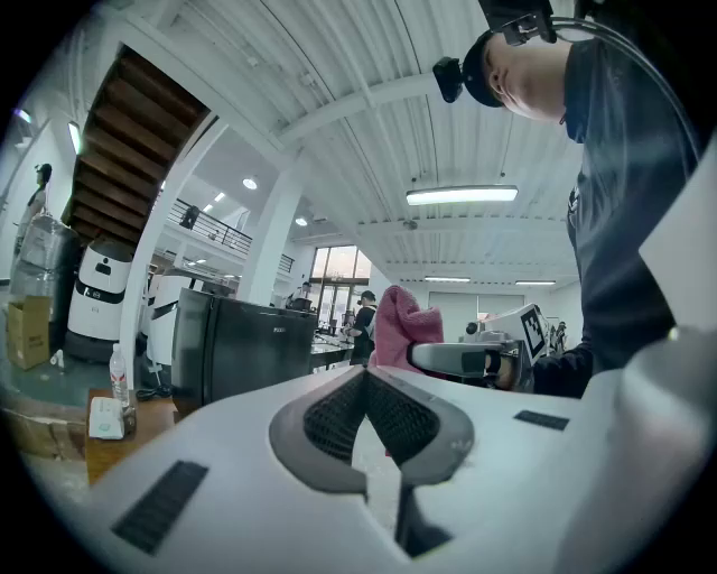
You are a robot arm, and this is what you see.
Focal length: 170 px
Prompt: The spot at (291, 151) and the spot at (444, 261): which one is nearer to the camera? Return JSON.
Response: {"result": "spot at (291, 151)"}

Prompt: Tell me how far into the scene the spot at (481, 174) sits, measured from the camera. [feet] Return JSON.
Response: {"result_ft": 4.9}

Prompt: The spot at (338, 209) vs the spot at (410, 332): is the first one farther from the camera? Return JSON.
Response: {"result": true}

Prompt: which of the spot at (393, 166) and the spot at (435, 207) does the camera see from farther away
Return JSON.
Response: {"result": "spot at (435, 207)"}

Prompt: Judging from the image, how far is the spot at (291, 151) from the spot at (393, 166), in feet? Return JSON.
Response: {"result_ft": 3.8}

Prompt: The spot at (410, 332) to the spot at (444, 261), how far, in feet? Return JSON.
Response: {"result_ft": 14.5}

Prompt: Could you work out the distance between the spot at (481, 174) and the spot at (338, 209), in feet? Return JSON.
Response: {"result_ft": 6.4}

